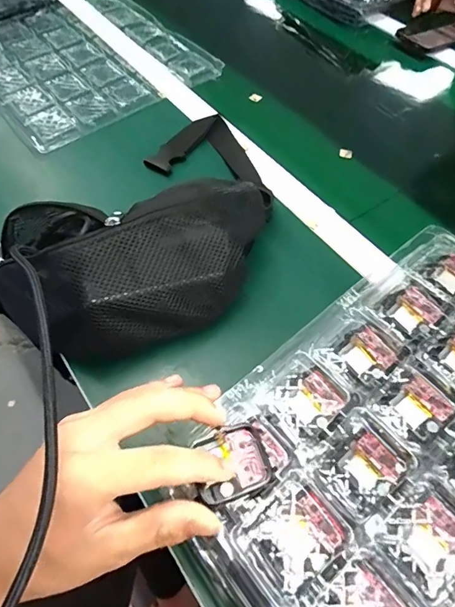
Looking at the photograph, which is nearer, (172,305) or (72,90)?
(172,305)

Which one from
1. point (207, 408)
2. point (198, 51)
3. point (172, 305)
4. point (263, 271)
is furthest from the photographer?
point (198, 51)

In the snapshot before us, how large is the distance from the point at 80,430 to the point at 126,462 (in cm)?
3.0

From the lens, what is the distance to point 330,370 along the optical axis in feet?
0.99

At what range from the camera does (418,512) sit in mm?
253

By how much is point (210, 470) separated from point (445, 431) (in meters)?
0.15

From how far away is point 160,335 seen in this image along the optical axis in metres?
0.40

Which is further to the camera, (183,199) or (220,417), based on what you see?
(183,199)

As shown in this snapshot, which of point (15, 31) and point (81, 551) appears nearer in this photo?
point (81, 551)

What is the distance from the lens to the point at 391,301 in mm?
341

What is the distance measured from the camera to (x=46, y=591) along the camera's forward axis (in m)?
0.24

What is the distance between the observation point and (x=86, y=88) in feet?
2.05

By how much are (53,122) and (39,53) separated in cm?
18.3

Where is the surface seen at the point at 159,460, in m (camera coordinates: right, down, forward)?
(-0.035, 0.081, 0.235)

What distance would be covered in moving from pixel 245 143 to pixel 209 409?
425 mm

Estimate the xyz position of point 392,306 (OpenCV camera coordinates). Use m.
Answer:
(0.127, 0.002, 0.339)

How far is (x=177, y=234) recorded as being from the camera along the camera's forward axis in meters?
0.38

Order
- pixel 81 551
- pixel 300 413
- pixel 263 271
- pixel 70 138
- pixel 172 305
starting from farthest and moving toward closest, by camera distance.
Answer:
pixel 70 138
pixel 263 271
pixel 172 305
pixel 300 413
pixel 81 551

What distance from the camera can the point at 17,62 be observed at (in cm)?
65.2

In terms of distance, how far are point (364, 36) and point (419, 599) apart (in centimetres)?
88.6

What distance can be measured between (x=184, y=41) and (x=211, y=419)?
2.170 feet

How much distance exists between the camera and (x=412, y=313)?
334 mm

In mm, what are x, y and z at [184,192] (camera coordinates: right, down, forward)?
(-39, -102, 391)
